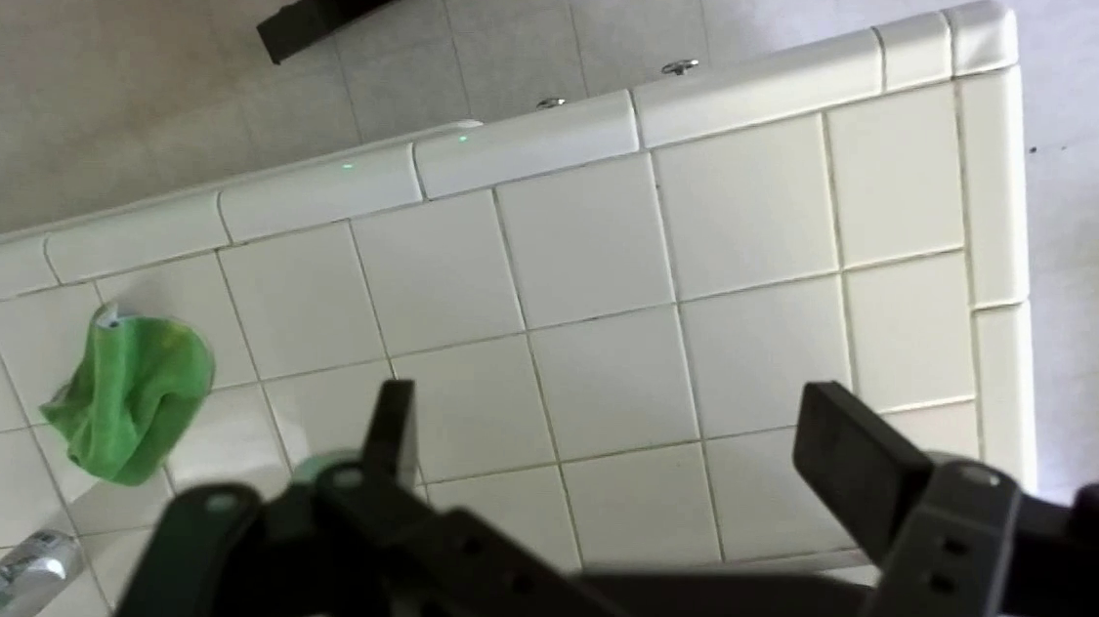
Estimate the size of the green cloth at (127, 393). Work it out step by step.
Actual span ≈ 14.0 cm
Opposite edges: (84, 469), (170, 320)
Apparent span = √((170 - 84)² + (469 - 320)²) = 172 px
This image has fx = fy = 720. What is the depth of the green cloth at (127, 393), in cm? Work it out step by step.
Distance from the camera = focal length · actual span / apparent span = 720 · 14.0 / 172 = 58.6 cm
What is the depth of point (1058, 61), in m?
1.273
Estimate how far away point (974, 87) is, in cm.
45.6
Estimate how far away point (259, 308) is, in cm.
56.7
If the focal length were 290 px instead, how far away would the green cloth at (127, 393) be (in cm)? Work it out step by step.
Distance from the camera = focal length · actual span / apparent span = 290 · 14.0 / 172 = 23.6 cm
